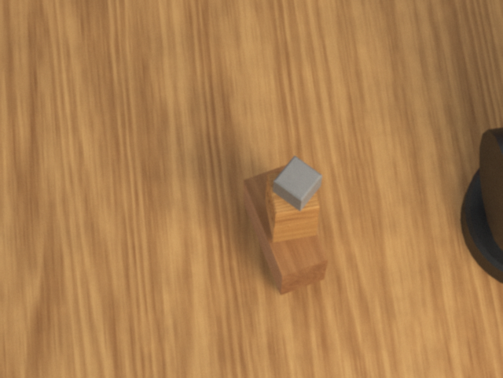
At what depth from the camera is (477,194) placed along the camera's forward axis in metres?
1.20

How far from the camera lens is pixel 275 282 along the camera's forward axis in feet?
3.96

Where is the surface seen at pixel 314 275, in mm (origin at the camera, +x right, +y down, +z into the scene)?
(56, 76, 1182)

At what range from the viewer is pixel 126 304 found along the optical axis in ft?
3.93

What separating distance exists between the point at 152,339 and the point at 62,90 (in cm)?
25.6

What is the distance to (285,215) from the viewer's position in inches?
43.01

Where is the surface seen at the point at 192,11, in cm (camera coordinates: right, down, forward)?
(-5.6, -17.1, 129.8)

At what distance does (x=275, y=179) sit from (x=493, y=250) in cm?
23.2

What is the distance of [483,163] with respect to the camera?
1.15 m

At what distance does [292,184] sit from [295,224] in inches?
2.58

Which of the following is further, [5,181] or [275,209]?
[5,181]

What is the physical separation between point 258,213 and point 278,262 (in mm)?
47

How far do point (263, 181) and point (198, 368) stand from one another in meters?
0.17

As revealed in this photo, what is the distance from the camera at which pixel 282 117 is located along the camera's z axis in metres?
1.26

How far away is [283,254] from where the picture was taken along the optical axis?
3.779ft

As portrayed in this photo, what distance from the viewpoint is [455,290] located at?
1204mm

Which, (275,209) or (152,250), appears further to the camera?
(152,250)

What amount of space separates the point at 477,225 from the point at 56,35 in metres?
0.44

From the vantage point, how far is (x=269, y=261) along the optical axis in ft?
3.93

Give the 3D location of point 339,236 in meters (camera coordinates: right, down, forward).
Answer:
(0.079, 0.043, 1.221)
